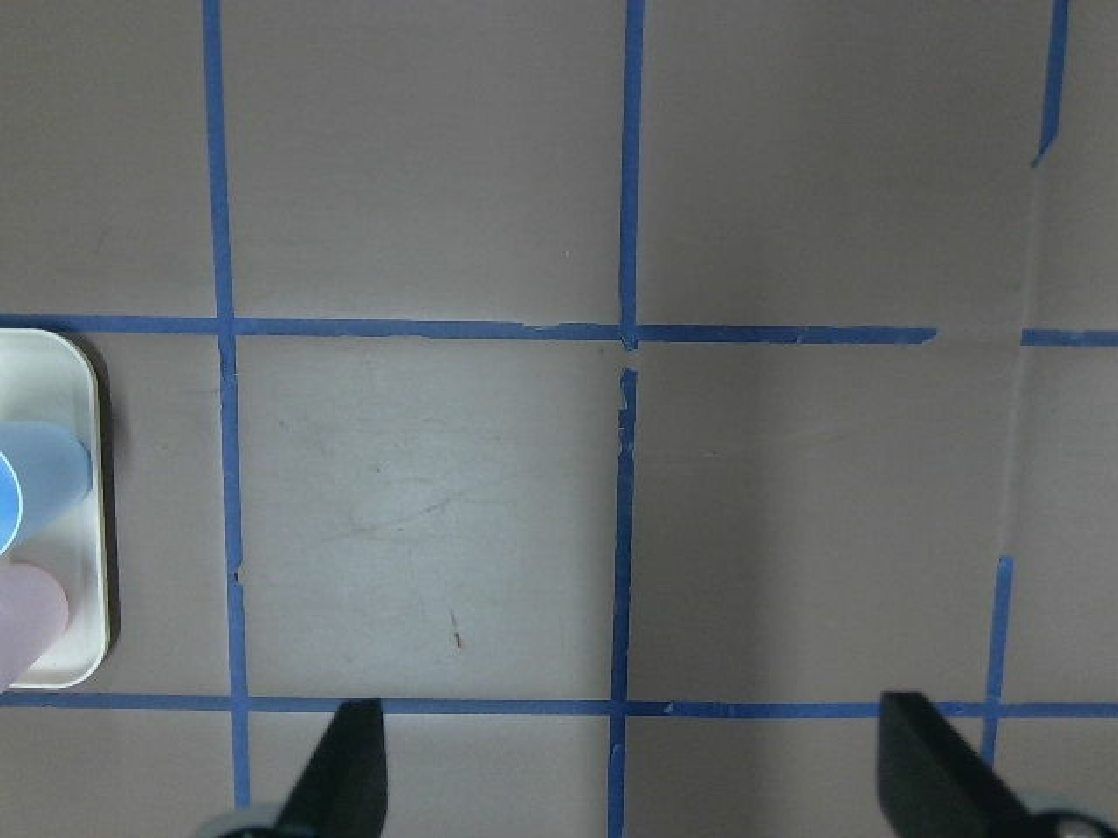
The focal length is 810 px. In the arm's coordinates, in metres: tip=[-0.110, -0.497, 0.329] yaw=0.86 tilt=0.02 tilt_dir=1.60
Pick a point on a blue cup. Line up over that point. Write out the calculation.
Blue cup: pixel (35, 491)
Spot straight below the gripper: (578, 462)
Error right in the picture ≈ -0.291 m
Error up in the picture ≈ 0.001 m
Picture right, in the arm's axes = (cos(yaw), sin(yaw)) = (cos(0.86), sin(0.86)) = (0.652, 0.758)
Picture up, in the arm's axes = (-sin(yaw), cos(yaw)) = (-0.758, 0.652)
Move = error right × picture right + error up × picture up = -0.291 × (0.652, 0.758) + 0.001 × (-0.758, 0.652) = (-0.190, -0.220) m
Goal = tip + move = (-0.110, -0.497) + (-0.190, -0.220) = (-0.300, -0.717) m
Length of the move = √((-0.190)² + (-0.220)²) = 0.291 m
Lined up before the move (within 0.02 m)? 0.291 ≥ 0.02, so no
